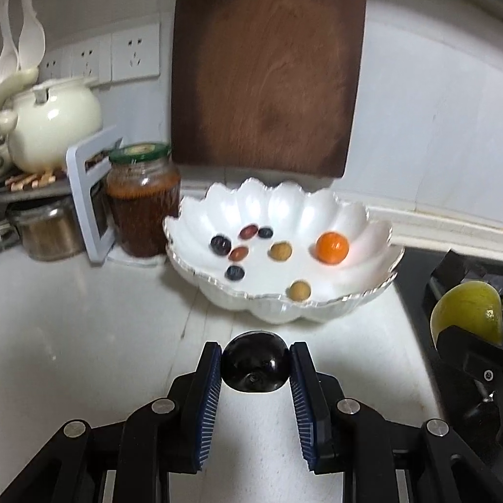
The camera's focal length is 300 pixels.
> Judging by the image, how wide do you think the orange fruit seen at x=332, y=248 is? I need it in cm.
Around 4.4 cm across.
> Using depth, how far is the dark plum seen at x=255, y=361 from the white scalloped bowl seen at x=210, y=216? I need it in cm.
I get 33.2 cm.
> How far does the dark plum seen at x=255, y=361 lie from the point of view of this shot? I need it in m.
Depth: 0.112 m.
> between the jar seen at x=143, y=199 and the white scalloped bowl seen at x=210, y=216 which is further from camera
The white scalloped bowl sits farther back.
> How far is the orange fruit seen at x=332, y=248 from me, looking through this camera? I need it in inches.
14.9 in from the camera.
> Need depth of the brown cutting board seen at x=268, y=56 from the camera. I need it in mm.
About 332 mm from the camera.
